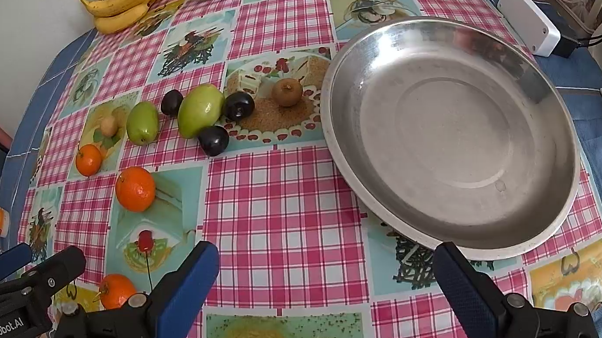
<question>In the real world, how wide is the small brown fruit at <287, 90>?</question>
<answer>0.026 metres</answer>
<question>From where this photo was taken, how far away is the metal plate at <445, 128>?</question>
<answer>0.208 metres</answer>
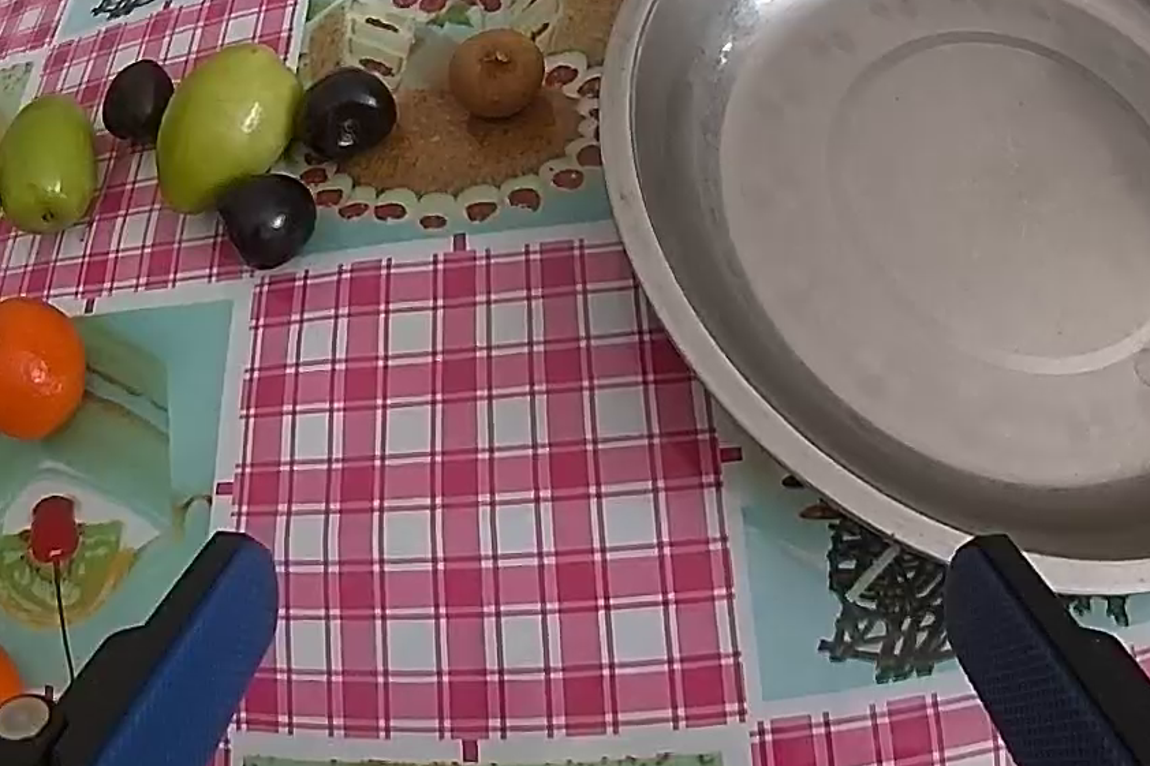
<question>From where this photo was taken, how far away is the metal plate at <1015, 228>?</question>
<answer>0.207 metres</answer>
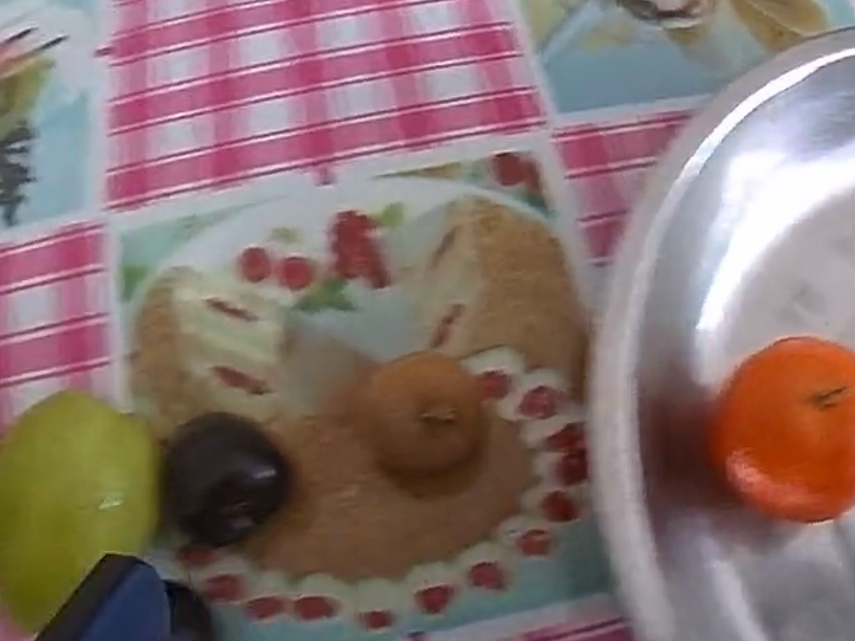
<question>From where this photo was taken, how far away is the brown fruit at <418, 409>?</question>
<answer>0.169 metres</answer>
